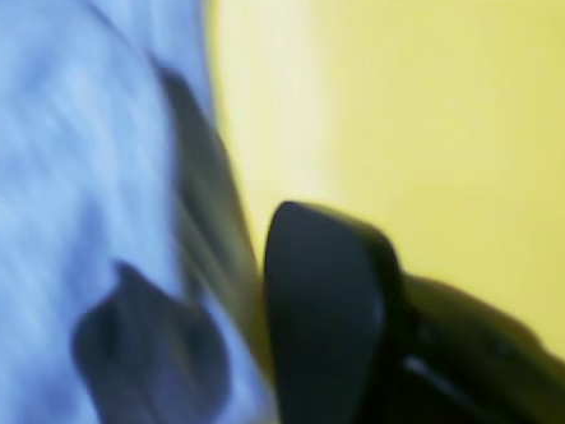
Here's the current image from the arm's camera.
The range from the camera to the point at (28, 303) is 0.19m.
In terms of distance to the camera, between the point at (87, 364) and the point at (227, 3) the larger belongs to the point at (227, 3).
The point at (5, 396) lies at a distance from the point at (518, 235) of about 0.14m.
In this photo, of the point at (5, 396) and the point at (120, 1), the more distant one is the point at (120, 1).
From the viewpoint of this photo, the point at (235, 97) is 0.20m away.
